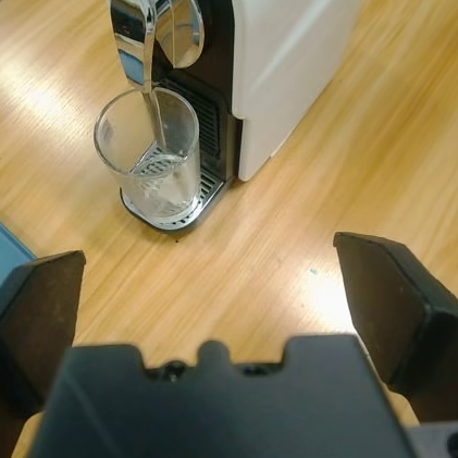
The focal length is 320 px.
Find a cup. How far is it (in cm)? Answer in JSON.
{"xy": [146, 133], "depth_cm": 27.0}
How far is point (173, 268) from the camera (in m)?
0.309
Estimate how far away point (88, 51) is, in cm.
38.1
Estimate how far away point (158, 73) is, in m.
0.192
